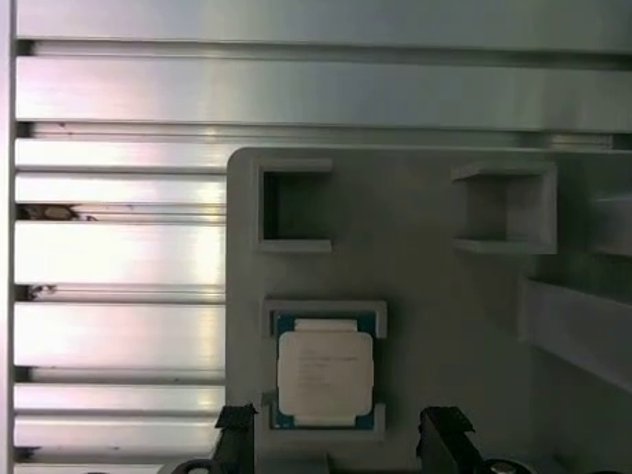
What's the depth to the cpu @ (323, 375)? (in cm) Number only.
24.8

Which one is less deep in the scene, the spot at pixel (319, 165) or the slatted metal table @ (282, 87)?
spot at pixel (319, 165)

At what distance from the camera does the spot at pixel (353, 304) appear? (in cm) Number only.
25.0

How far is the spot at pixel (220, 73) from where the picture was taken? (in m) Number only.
0.260

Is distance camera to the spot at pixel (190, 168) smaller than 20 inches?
Yes

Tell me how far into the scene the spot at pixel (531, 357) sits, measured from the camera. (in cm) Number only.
26.7

